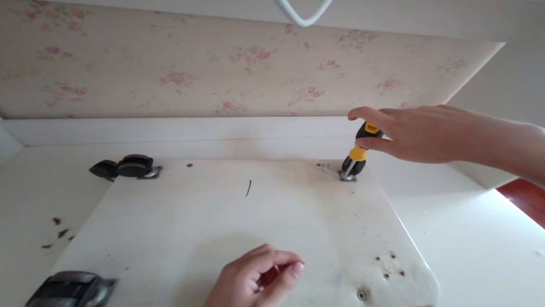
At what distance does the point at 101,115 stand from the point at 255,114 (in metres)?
0.395

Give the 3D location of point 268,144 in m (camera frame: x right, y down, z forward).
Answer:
(-0.008, -0.034, 0.610)

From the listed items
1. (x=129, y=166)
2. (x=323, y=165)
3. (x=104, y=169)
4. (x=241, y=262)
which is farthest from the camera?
(x=104, y=169)

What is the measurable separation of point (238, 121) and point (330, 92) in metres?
0.285

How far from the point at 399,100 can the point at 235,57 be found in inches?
21.44

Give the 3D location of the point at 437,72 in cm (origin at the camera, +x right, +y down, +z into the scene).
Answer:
(48.1, -30.4, 53.5)

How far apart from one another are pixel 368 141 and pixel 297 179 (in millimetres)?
208

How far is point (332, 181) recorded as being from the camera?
1.425ft

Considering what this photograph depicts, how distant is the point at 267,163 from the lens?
0.468 meters

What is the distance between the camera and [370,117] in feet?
0.796

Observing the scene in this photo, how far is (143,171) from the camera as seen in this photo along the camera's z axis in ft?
1.294

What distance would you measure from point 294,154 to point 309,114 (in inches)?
6.69

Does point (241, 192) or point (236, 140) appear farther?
point (236, 140)

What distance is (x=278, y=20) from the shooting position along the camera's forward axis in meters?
0.354

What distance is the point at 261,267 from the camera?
26.0 centimetres

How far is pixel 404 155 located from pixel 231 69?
0.420m

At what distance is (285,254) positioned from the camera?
0.899 ft

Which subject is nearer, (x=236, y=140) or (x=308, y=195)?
(x=308, y=195)

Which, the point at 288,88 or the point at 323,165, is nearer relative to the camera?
the point at 323,165

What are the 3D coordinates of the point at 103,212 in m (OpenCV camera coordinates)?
(-0.261, 0.115, 0.374)

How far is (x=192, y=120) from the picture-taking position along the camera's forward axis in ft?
1.957

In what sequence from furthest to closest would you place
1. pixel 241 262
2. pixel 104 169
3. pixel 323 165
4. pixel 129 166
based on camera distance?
pixel 104 169 > pixel 323 165 > pixel 129 166 > pixel 241 262

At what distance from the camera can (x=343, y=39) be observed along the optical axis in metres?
0.411
